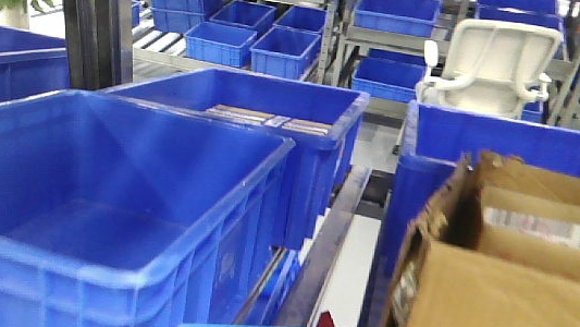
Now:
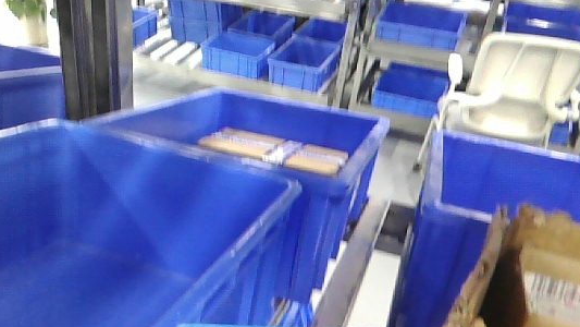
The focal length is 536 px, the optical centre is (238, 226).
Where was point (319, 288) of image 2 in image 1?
[310, 237]
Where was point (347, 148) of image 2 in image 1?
[331, 122]
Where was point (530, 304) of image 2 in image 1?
[486, 220]
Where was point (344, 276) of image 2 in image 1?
[331, 229]
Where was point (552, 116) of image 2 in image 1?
[522, 97]
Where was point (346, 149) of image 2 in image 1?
[330, 123]
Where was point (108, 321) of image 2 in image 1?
[128, 261]
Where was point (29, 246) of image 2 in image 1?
[51, 202]
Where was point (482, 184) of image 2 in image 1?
[454, 150]
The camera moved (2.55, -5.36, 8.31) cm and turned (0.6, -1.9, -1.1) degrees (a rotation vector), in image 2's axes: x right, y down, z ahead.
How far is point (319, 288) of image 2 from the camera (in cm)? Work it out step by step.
Same point in image 1: (310, 237)
Lens distortion: small
With the camera's turn undone = (310, 237) rotated by (-0.6, 1.9, 1.1) degrees = (328, 244)
Disparity in y = 244 - 288 = -44 px
Pixels from centre = 244 - 226 = 18 px
Depth = (focal length * move down - pixels from centre * move ahead) / disparity = (536 * (-5.36) - 18 * 8.31) / (-44) = (-2872.96 - 149.58) / (-44) = -3022.54 / (-44) = 68.7 cm
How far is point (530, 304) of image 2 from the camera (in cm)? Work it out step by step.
Same point in image 1: (486, 220)
Lens distortion: small
With the camera's turn undone = (486, 220) rotated by (-0.6, 1.9, 1.1) degrees = (508, 231)
Disparity in y = 231 - 304 = -73 px
Pixels from centre = 231 - 226 = 5 px
Depth = (focal length * move down - pixels from centre * move ahead) / disparity = (536 * (-5.36) - 5 * 8.31) / (-73) = (-2872.96 - 41.55) / (-73) = -2914.51 / (-73) = 39.9 cm
